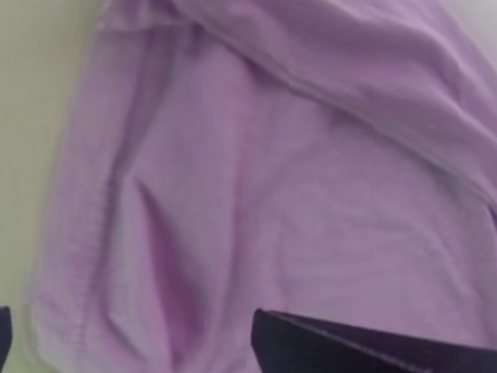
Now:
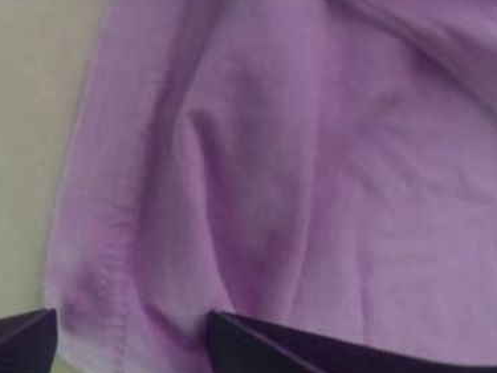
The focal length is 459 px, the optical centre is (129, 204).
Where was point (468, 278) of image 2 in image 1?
[388, 295]
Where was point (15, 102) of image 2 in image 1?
[4, 164]
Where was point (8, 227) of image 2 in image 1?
[0, 260]
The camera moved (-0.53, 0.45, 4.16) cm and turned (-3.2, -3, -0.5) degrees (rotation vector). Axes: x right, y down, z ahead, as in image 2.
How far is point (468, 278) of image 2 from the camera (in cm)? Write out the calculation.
Same point in image 1: (388, 295)
Lens distortion: too large to triangulate
Estimated depth ≈ 15.8 cm
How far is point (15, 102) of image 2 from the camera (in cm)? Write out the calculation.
Same point in image 1: (4, 164)
Lens distortion: too large to triangulate
Estimated depth ≈ 12.6 cm
